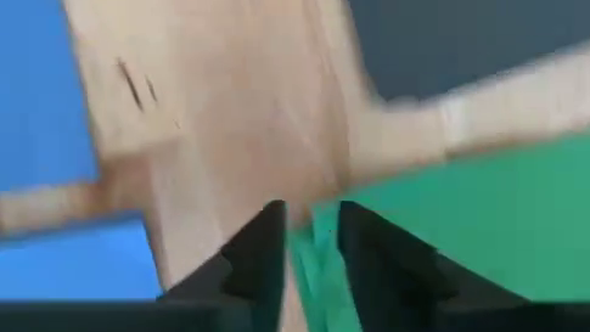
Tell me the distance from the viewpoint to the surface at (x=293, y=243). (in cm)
14.1 cm
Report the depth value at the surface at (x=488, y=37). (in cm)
14.5 cm
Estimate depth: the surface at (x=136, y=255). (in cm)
13.0 cm
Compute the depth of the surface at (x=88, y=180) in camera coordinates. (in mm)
123 mm
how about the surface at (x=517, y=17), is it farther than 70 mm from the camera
yes
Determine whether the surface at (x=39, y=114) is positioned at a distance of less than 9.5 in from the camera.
yes
